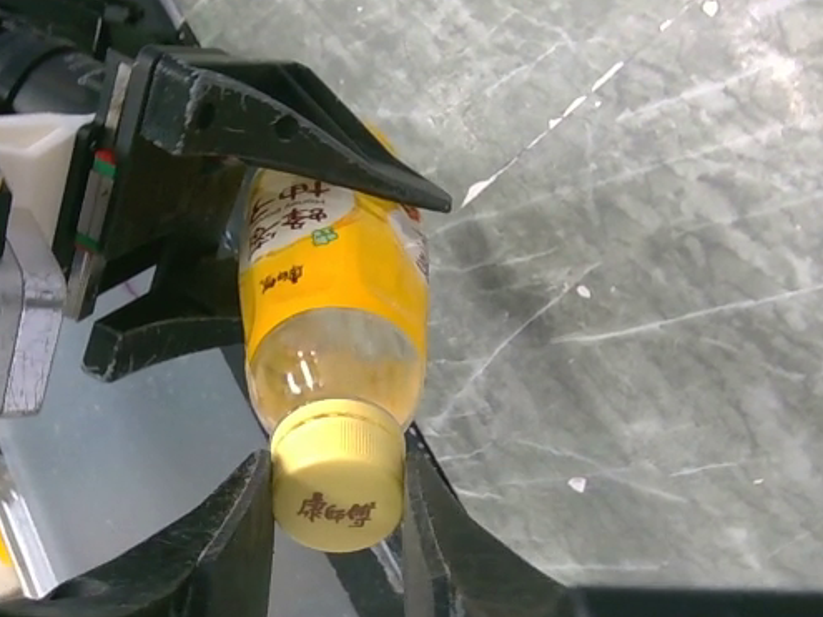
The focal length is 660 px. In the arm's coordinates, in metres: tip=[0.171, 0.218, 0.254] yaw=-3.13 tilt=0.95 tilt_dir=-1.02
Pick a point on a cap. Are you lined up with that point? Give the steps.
Cap: at (338, 449)
Going straight down, the gripper lands at: (623, 379)
Error right in the picture ≈ 0.010 m (measured parallel to the ground, though from here the point appears left of the landing spot)
Error up in the picture ≈ 0.007 m (measured parallel to the ground, though from here the point appears below the landing spot)
Picture right, in the arm's axes = (cos(yaw), sin(yaw)) = (cos(-3.13), sin(-3.13)) = (-1.000, -0.012)
Picture up, in the arm's axes = (-sin(yaw), cos(yaw)) = (0.012, -1.000)
Move = error right × picture right + error up × picture up = 0.010 × (-1.000, -0.012) + 0.007 × (0.012, -1.000) = (-0.010, -0.007) m
Target = tip + move = (0.171, 0.218) + (-0.010, -0.007) = (0.161, 0.211) m
Length of the move = √((-0.010)² + (-0.007)²) = 0.012 m
Lined up (within 0.02 m)? 0.012 < 0.02, so yes
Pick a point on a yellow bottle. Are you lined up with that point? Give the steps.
Yellow bottle: at (335, 258)
Going straight down, the gripper lands at: (623, 379)
Error right in the picture ≈ -0.028 m
Error up in the picture ≈ 0.049 m
Picture right, in the arm's axes = (cos(yaw), sin(yaw)) = (cos(-3.13), sin(-3.13)) = (-1.000, -0.012)
Picture up, in the arm's axes = (-sin(yaw), cos(yaw)) = (0.012, -1.000)
Move = error right × picture right + error up × picture up = -0.028 × (-1.000, -0.012) + 0.049 × (0.012, -1.000) = (0.029, -0.049) m
Target = tip + move = (0.171, 0.218) + (0.029, -0.049) = (0.200, 0.169) m
Length of the move = √(0.029² + (-0.049)²) = 0.057 m
Lined up (within 0.02 m)? 0.057 ≥ 0.02, so no
